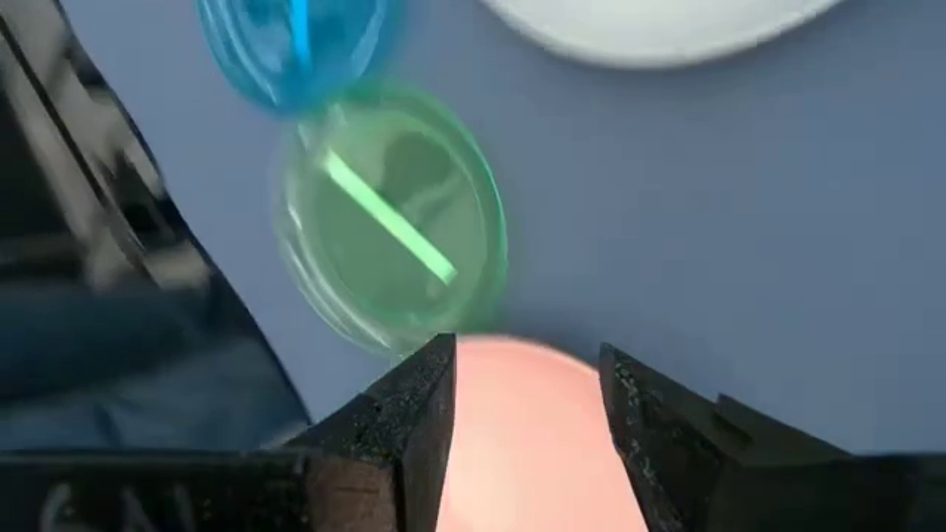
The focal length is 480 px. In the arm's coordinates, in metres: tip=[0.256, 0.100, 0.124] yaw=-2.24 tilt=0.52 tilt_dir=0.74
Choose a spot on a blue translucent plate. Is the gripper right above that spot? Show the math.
Blue translucent plate: at (293, 46)
Spot straight below the gripper: (645, 237)
Error right in the picture: about -0.207 m
Error up in the picture: about 0.098 m
Picture right, in the arm's axes = (cos(yaw), sin(yaw)) = (cos(-2.24), sin(-2.24)) = (-0.620, -0.784)
Picture up, in the arm's axes = (-sin(yaw), cos(yaw)) = (0.784, -0.620)
Move = error right * picture right + error up * picture up = -0.207 * (-0.620, -0.784) + 0.098 * (0.784, -0.620) = (0.205, 0.102) m
Target = tip + move = (0.256, 0.100) + (0.205, 0.102) = (0.461, 0.202) m
Length of the move = sqrt(0.205^2 + 0.102^2) = 0.229 m
Lined up (within 0.02 m)? 0.229 >= 0.02, so no
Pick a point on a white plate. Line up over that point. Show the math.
White plate: at (645, 34)
Spot straight below the gripper: (645, 237)
Error right in the picture: about -0.004 m
Error up in the picture: about 0.085 m
Picture right, in the arm's axes = (cos(yaw), sin(yaw)) = (cos(-2.24), sin(-2.24)) = (-0.620, -0.784)
Picture up, in the arm's axes = (-sin(yaw), cos(yaw)) = (0.784, -0.620)
Move = error right * picture right + error up * picture up = -0.004 * (-0.620, -0.784) + 0.085 * (0.784, -0.620) = (0.069, -0.050) m
Target = tip + move = (0.256, 0.100) + (0.069, -0.050) = (0.325, 0.050) m
Length of the move = sqrt(0.069^2 + (-0.050)^2) = 0.085 m
Already lined up (within 0.02 m)? 0.085 >= 0.02, so no
